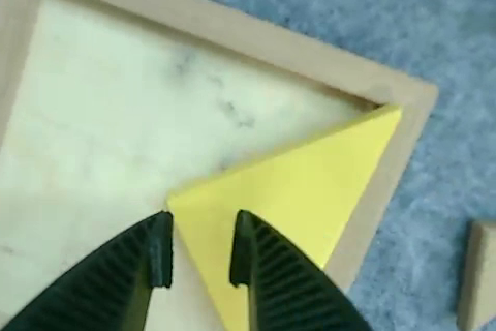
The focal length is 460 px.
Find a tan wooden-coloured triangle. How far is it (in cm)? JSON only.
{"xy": [491, 273], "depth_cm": 13.3}
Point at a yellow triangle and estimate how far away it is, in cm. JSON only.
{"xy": [295, 191], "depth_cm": 12.8}
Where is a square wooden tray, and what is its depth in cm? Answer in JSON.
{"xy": [202, 20], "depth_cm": 12.4}
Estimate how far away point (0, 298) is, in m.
0.146
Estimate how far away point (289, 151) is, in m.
0.127
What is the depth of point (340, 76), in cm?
12.6
